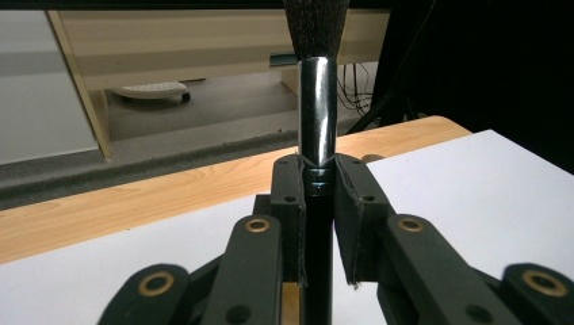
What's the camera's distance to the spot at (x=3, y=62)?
Maybe 94.4 centimetres.
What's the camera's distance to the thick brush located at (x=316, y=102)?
Maybe 8.7 centimetres.
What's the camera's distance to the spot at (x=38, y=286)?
Maybe 24.5 centimetres.
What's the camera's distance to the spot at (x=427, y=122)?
Maybe 57.5 centimetres.
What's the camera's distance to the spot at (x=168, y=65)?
Maybe 123.2 centimetres.
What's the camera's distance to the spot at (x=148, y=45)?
Maybe 115.1 centimetres.
